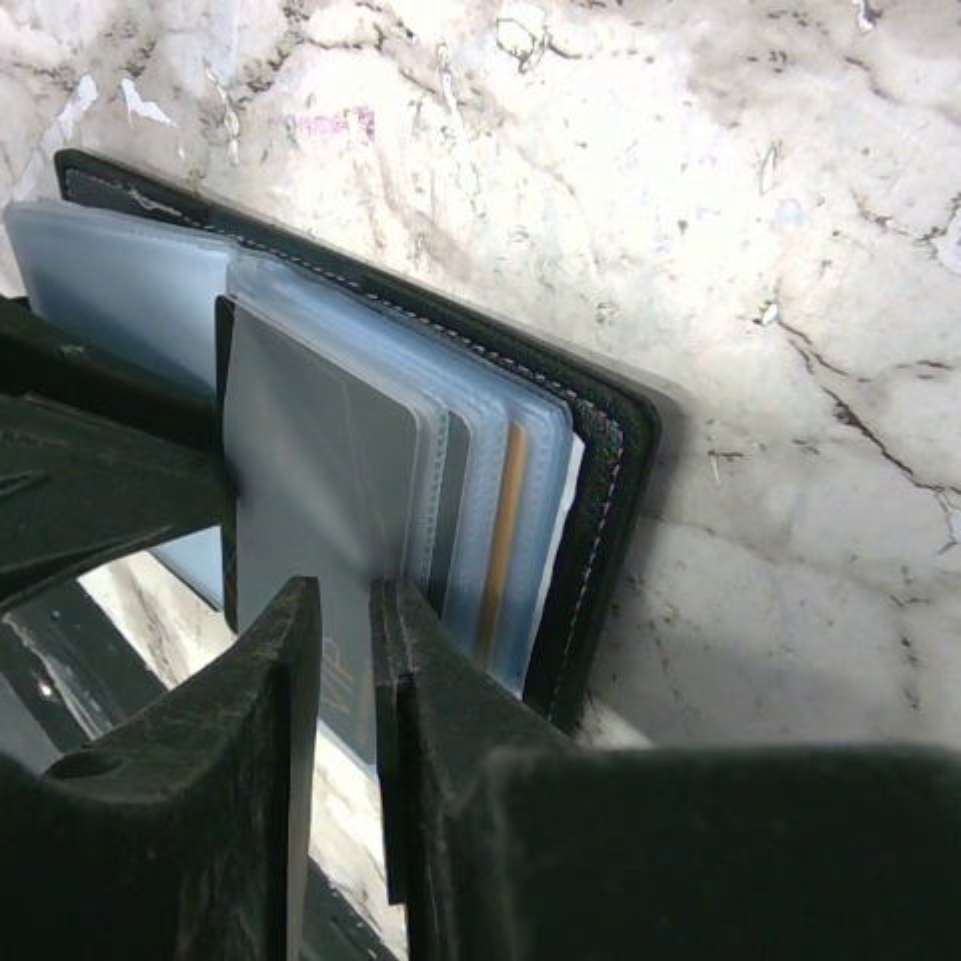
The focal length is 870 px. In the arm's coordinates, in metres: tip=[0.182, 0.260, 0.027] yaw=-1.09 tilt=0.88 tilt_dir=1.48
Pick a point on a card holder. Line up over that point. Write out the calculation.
Card holder: at (617, 425)
Going straight down, the gripper lands at: (427, 553)
Error right in the picture: about 0.040 m
Error up in the picture: about 0.039 m
Picture right, in the arm's axes = (cos(yaw), sin(yaw)) = (cos(-1.09), sin(-1.09)) = (0.462, -0.887)
Picture up, in the arm's axes = (-sin(yaw), cos(yaw)) = (0.887, 0.462)
Move = error right * picture right + error up * picture up = 0.040 * (0.462, -0.887) + 0.039 * (0.887, 0.462) = (0.053, -0.017) m
Target = tip + move = (0.182, 0.260) + (0.053, -0.017) = (0.235, 0.243) m
Distance to move = sqrt(0.053^2 + (-0.017)^2) = 0.056 m
Lined up before the move (within 0.02 m)? 0.056 >= 0.02, so no
